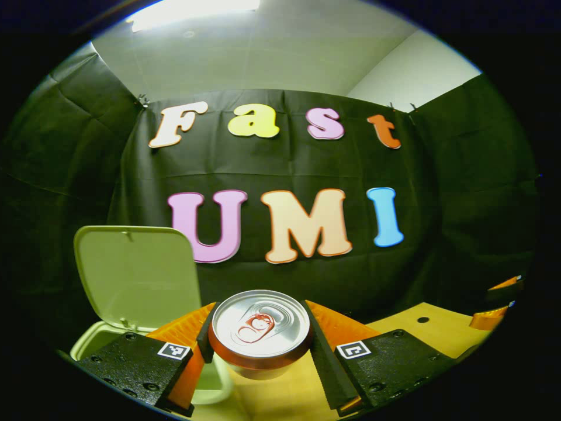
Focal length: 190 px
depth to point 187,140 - 0.672 metres
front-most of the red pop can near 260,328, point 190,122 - the red pop can near 260,328
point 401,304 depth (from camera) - 0.628 metres
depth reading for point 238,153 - 0.691 metres
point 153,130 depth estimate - 0.661 metres
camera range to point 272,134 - 0.732 metres
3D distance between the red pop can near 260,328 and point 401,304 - 0.906 metres
